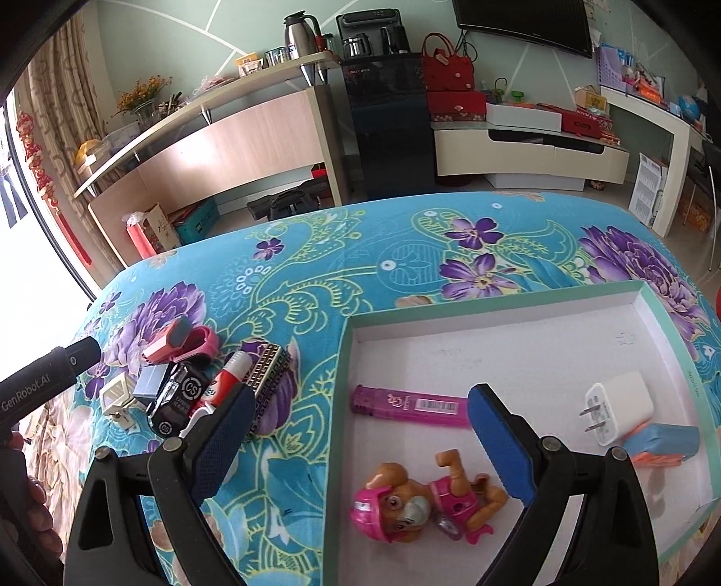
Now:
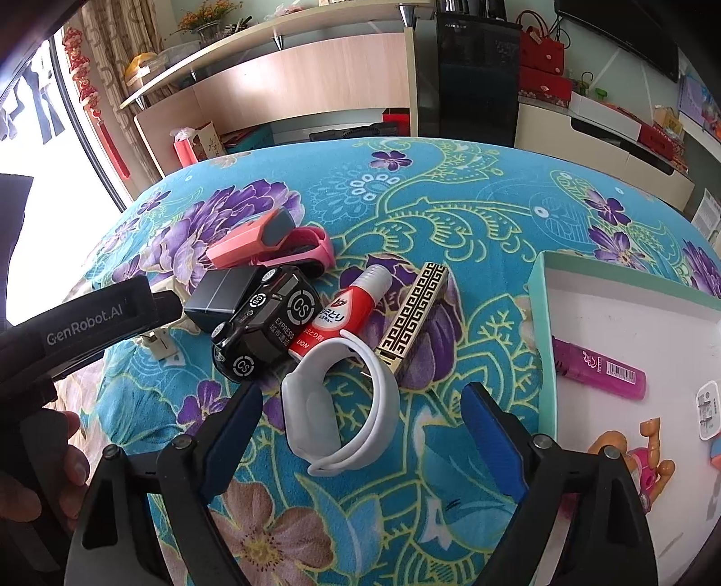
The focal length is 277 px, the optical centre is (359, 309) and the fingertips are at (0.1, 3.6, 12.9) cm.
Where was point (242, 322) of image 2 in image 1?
[160, 401]
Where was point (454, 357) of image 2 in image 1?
[290, 410]
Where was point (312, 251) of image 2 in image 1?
[200, 347]
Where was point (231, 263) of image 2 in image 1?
[158, 359]
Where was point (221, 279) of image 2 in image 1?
[151, 372]
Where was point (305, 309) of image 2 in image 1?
[194, 389]
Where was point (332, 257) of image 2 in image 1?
[216, 348]
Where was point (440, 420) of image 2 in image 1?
[278, 455]
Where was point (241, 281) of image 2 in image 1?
[161, 373]
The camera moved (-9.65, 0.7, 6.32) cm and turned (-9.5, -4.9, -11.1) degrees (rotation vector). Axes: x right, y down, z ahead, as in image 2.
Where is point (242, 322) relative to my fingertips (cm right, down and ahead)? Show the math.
Same point in image 1: (160, 401)
Lens distortion: too large to triangulate
Depth by eye ≈ 13.2 cm
Right of the camera ≈ -5.9 cm
Down from the camera ≈ 0.6 cm
From the fingertips = (right, down, depth) - fingertips = (-5.9, 0.6, 13.2) - (0.1, 3.6, 12.9) = (-6.0, -3.0, 0.3) cm
Between the fingers? no
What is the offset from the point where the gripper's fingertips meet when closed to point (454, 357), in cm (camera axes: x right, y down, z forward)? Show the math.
Same point in image 1: (290, 410)
Lens distortion: too large to triangulate
Depth by eye ≈ 14.2 cm
Right of the camera ≈ 5.1 cm
Down from the camera ≈ 2.6 cm
From the fingertips = (right, down, depth) - fingertips = (5.1, 2.6, 14.2) - (0.1, 3.6, 12.9) = (5.0, -1.0, 1.3) cm
Between the fingers? no
